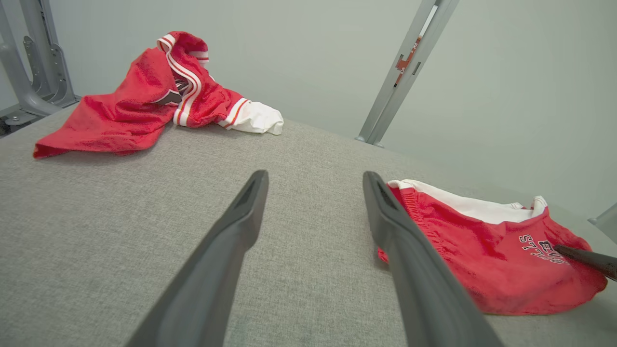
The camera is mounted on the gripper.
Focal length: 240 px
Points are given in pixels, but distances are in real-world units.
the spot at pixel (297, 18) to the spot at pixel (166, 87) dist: 43.5 centimeters.
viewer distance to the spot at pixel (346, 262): 22.1 centimeters.
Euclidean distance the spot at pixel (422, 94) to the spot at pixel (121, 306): 75.0 centimeters.
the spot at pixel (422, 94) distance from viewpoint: 67.4 centimeters.
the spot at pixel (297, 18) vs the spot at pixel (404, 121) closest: The spot at pixel (297, 18).
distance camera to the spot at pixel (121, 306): 15.0 centimeters.
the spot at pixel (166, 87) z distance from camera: 28.5 centimeters.
